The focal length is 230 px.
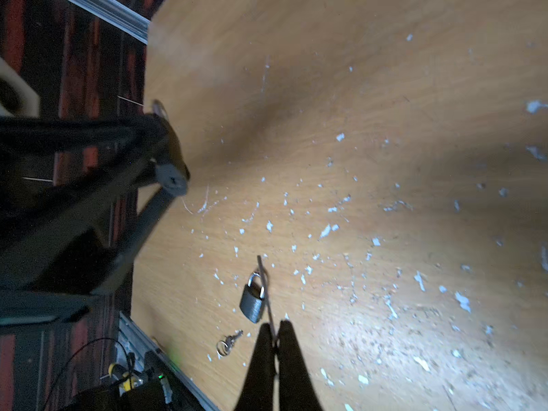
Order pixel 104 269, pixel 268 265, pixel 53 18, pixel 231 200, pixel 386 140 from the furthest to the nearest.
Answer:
pixel 53 18 → pixel 231 200 → pixel 268 265 → pixel 386 140 → pixel 104 269

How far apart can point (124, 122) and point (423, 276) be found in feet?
0.654

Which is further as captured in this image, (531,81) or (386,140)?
(386,140)

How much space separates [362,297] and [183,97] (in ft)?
1.435

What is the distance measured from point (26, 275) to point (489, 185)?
0.748ft

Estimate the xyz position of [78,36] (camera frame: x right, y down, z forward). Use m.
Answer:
(-0.473, -0.385, 0.556)

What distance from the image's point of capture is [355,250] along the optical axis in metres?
0.194

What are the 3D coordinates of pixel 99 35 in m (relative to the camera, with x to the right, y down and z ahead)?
(-0.447, -0.408, 0.587)

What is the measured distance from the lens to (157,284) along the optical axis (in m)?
0.473

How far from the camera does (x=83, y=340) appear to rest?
563 millimetres

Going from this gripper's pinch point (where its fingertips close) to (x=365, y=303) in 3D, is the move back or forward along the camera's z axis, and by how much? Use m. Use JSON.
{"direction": "forward", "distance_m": 0.091}

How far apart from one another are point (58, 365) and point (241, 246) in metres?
0.583

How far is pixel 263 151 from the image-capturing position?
0.277 meters

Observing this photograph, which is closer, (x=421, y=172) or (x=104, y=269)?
(x=104, y=269)

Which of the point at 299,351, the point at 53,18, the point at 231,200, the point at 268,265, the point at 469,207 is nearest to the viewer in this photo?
the point at 299,351

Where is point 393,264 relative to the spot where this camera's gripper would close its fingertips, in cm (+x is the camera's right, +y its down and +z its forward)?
(9.1, -0.8, 7.9)

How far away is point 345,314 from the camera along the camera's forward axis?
0.198 metres

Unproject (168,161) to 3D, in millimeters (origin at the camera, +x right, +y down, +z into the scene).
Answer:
(-51, -20, 112)

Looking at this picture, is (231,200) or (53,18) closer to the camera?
(231,200)

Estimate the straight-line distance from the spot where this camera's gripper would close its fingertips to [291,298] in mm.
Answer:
150

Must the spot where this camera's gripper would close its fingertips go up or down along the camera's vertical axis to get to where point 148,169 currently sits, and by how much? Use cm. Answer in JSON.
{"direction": "up", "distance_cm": 6.7}

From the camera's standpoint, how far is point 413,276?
16.5 cm

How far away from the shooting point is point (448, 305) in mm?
150

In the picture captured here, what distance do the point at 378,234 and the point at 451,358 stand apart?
8.5 cm

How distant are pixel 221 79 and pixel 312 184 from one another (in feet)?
0.765

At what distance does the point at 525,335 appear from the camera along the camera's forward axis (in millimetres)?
126

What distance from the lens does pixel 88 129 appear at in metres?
0.101
